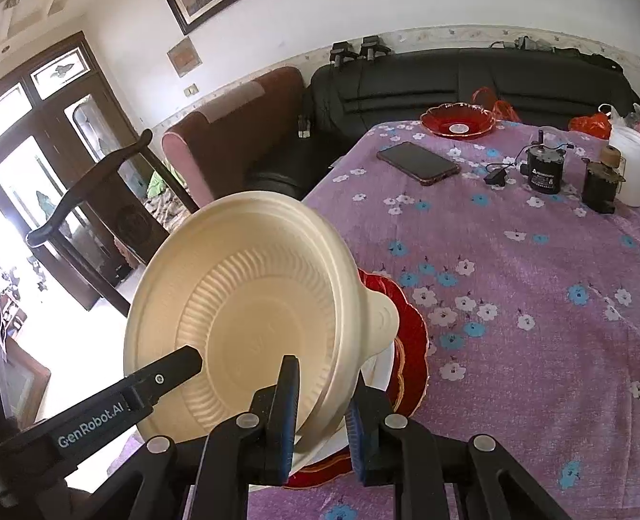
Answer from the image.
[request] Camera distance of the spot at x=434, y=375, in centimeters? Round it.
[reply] approx. 21 centimeters
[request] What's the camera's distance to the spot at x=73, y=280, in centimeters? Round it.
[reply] approx. 209 centimeters
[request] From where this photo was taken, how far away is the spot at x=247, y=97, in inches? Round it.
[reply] approx. 51 inches
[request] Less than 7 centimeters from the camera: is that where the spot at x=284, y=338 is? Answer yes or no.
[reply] no
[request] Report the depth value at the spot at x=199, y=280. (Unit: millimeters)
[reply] approx. 174 millimeters
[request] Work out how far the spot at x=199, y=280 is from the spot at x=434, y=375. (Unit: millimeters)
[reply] approx. 194 millimeters
